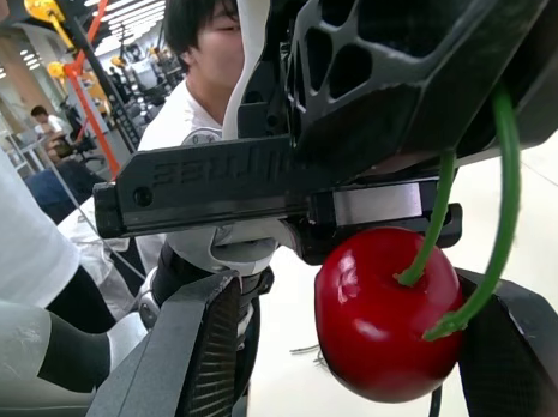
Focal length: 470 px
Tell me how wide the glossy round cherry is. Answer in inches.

1 inch.

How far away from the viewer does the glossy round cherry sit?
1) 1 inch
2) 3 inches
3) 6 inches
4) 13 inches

2)

